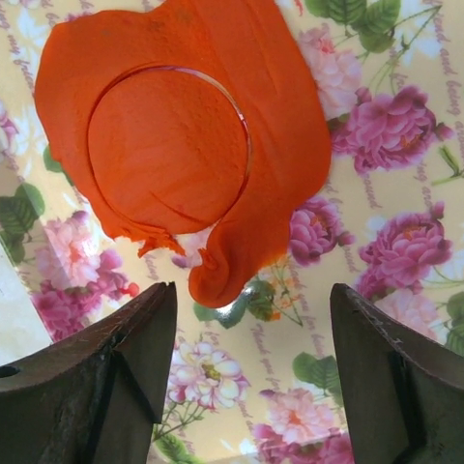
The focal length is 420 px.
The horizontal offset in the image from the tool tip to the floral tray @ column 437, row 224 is 7 centimetres to the right.
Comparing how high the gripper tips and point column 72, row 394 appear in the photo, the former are higher.
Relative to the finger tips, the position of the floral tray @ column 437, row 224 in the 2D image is higher.
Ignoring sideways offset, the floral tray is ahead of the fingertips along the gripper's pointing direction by 3 centimetres.
